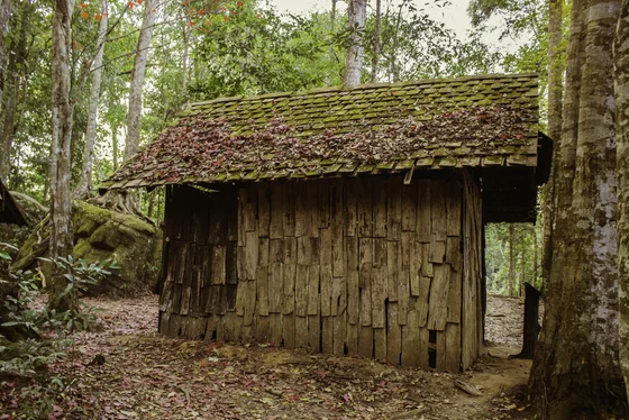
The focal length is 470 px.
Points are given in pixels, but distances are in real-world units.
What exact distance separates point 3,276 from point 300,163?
408 centimetres

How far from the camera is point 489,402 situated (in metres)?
5.66

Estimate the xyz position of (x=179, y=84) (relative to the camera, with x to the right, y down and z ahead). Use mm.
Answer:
(-5876, -5437, 20473)

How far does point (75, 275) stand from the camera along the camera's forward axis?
467 centimetres

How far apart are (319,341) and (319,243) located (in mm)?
1537

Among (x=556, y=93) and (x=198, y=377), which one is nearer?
(x=198, y=377)

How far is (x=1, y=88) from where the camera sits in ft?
16.3

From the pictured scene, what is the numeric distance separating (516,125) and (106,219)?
10743mm

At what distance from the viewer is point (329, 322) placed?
24.2ft

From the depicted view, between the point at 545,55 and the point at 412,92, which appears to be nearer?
the point at 412,92

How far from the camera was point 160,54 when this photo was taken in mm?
23787

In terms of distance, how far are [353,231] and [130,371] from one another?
3703 mm

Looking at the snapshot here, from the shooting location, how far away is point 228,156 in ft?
26.4

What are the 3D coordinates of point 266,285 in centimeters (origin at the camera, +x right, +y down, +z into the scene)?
(-78, 124, 779)

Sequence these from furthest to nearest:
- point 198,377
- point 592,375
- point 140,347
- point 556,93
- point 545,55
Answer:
point 545,55 > point 556,93 > point 140,347 > point 198,377 > point 592,375

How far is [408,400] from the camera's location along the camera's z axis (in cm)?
583

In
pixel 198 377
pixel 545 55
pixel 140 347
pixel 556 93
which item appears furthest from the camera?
pixel 545 55

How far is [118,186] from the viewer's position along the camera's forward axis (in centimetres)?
788

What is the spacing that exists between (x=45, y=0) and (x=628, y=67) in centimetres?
1457

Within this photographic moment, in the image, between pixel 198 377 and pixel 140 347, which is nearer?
pixel 198 377

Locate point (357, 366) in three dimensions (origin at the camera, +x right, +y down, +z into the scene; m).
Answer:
(0.61, 2.22, 6.75)

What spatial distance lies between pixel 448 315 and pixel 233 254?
3.62m

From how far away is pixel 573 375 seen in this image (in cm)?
493
